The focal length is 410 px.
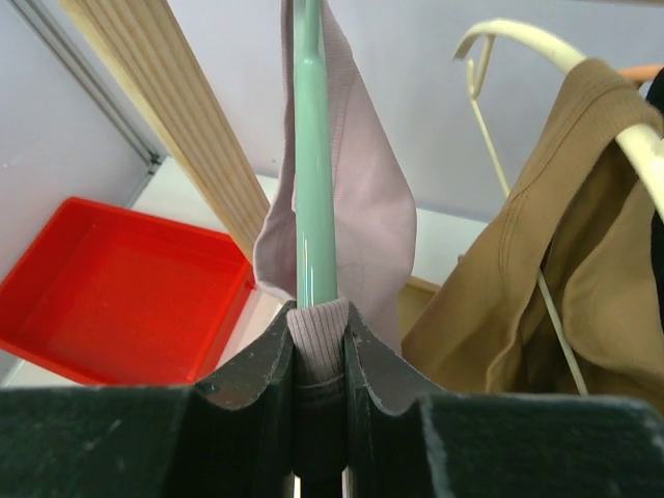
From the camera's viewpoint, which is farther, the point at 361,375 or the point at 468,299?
the point at 468,299

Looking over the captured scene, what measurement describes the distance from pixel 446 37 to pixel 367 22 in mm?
94

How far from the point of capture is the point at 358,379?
0.264 ft

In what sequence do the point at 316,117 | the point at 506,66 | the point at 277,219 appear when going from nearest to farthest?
1. the point at 316,117
2. the point at 277,219
3. the point at 506,66

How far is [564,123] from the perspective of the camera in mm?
173

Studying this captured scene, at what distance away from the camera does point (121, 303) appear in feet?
2.412

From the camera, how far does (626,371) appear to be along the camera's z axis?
0.595 feet

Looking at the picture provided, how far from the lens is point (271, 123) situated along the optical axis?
0.702 metres

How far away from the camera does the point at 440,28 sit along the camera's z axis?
450 millimetres

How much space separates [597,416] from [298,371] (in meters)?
0.079

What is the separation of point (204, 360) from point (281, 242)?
1.538 ft

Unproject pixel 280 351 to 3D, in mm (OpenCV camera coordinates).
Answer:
(-12, 23, 95)

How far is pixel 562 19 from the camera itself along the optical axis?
1.298 ft

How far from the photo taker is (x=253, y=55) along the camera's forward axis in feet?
1.917

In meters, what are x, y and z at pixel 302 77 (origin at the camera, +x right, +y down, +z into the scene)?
(-0.010, -0.062, 0.142)

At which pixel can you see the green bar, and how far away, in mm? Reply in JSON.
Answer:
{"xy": [313, 156], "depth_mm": 129}

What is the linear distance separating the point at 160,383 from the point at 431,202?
21.51 inches

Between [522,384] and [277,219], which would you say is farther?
[522,384]
